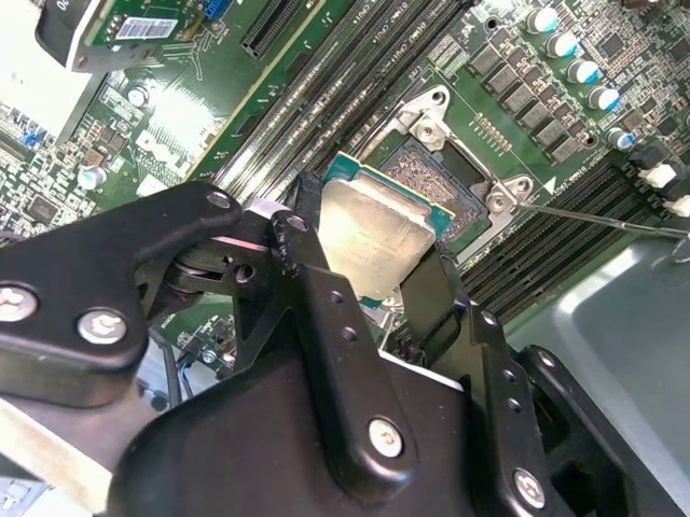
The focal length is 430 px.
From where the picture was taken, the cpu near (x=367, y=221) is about 14.3 centimetres away.
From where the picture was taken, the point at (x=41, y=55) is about 16.3 centimetres away.
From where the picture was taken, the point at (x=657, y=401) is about 15.6 centimetres away.
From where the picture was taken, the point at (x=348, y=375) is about 6.9 centimetres away.
